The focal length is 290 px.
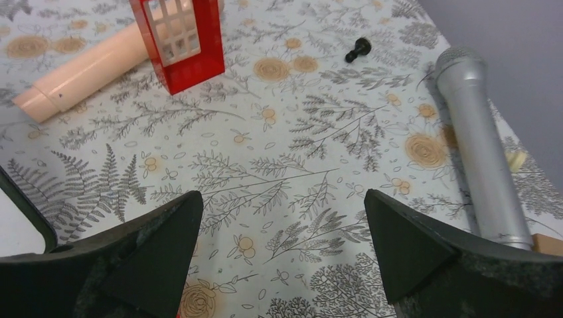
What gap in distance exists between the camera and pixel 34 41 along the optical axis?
1.016 feet

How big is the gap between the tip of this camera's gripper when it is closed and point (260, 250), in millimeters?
82

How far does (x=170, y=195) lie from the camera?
0.754 feet

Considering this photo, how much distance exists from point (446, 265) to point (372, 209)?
64 mm

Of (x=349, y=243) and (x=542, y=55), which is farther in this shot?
(x=542, y=55)

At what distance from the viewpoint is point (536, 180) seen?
10.74 inches

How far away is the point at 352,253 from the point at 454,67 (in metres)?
0.222

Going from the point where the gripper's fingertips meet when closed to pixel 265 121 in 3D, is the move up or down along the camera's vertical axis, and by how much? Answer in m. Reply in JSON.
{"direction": "up", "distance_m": 0.058}

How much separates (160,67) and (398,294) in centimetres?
26.0

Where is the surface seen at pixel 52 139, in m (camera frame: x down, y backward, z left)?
(-0.020, -0.247, 0.202)

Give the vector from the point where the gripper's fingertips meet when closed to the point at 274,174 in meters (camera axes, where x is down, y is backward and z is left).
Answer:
(-0.008, -0.100, 0.008)

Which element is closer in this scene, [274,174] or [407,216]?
[407,216]

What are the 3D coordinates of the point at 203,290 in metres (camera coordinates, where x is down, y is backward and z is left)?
(0.088, -0.195, 0.055)

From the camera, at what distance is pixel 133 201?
8.82 inches

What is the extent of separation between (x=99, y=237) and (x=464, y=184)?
11.16 inches

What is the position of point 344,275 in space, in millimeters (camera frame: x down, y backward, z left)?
(83, -209, -44)

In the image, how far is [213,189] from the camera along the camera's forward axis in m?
0.236

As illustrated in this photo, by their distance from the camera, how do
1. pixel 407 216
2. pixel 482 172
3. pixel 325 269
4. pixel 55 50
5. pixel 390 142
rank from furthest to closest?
pixel 55 50 → pixel 390 142 → pixel 482 172 → pixel 325 269 → pixel 407 216

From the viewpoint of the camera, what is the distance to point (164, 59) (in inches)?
10.05

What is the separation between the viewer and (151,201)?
8.88 inches

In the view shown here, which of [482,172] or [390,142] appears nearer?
[482,172]

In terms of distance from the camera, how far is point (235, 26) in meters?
0.357

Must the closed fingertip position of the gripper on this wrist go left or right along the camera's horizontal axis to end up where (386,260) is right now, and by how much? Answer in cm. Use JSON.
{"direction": "right", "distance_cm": 4.3}

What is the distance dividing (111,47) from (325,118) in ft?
0.714

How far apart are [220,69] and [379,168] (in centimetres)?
19.3

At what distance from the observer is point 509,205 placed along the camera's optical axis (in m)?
0.219

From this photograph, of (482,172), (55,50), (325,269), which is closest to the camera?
(325,269)
